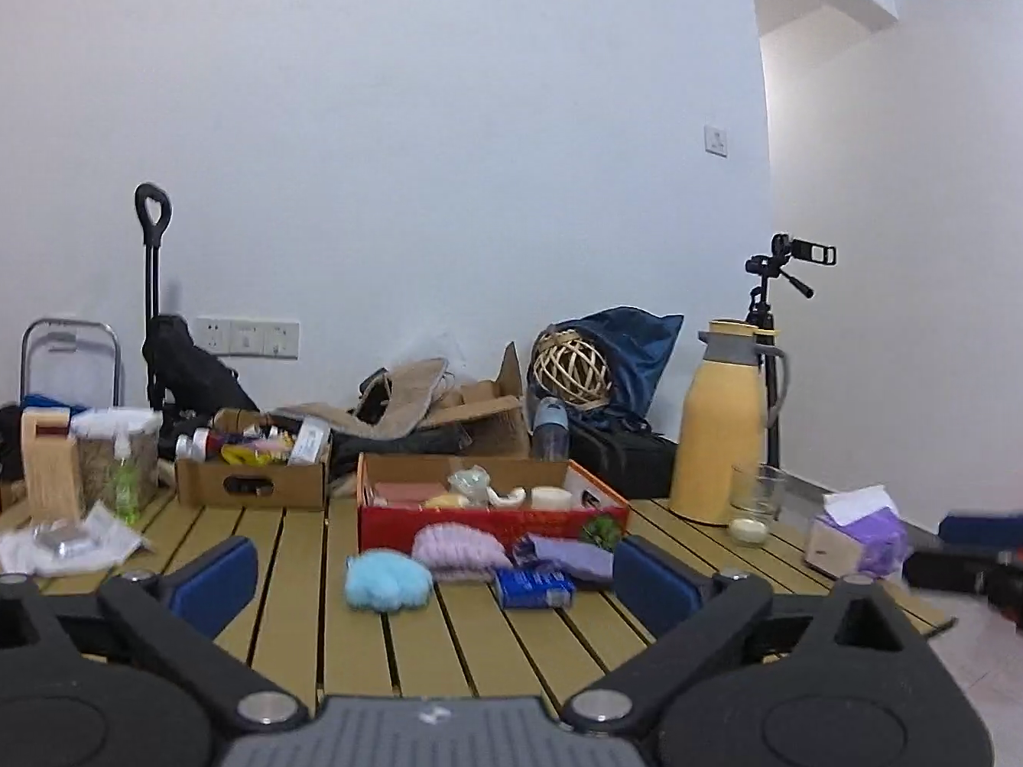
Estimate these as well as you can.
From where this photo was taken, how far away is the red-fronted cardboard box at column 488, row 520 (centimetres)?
Somewhere near 61.8 cm.
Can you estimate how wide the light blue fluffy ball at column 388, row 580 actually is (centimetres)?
I'd put it at 8.5 cm.
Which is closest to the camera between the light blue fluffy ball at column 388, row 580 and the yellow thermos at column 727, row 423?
The light blue fluffy ball is nearer.
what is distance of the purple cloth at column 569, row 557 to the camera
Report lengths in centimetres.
The purple cloth at column 569, row 557 sits about 55.5 cm away.
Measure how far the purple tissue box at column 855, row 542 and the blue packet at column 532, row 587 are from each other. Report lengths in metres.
Around 0.406 m, point to point.
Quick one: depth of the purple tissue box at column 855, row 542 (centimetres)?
Around 53.0 cm.
